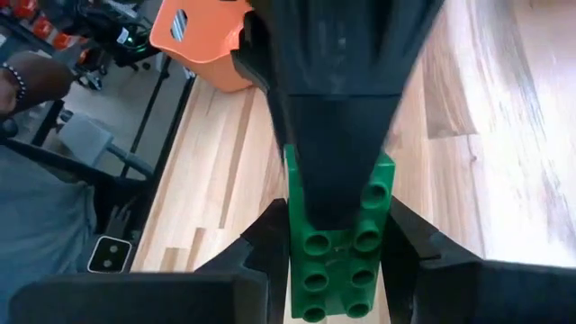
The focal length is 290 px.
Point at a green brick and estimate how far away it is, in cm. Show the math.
Position in the image: (340, 242)
Endpoints: (290, 233), (383, 229)
Span in pixels = sqrt((383 - 290)**2 + (233 - 229)**2) = 93 px
True span ~ 2.7 cm
Depth = focal length * true span / span in pixels = 290 * 2.7 / 93 = 8.4 cm
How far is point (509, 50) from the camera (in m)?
0.28
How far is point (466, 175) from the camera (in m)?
0.24
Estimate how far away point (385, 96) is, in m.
0.07
